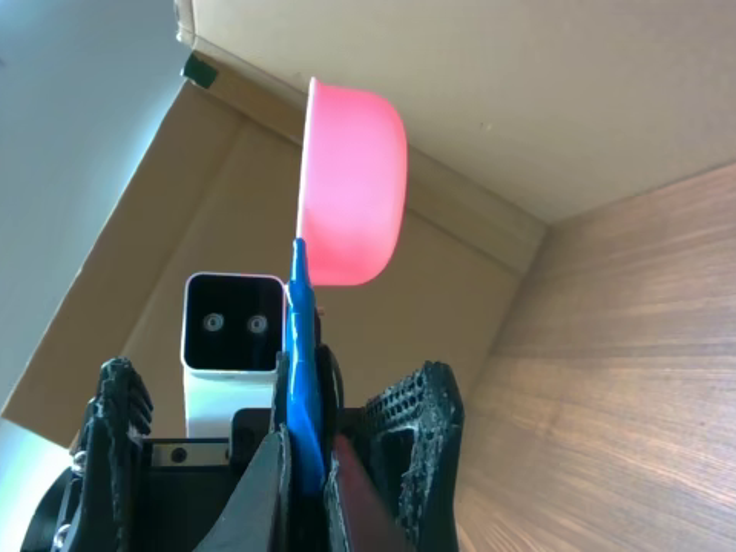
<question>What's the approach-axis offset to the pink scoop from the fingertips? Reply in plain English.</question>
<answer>Approximately 2.9 in.</answer>
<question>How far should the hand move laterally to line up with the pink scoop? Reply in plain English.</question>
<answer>About 0.5 in to the right, I think.</answer>
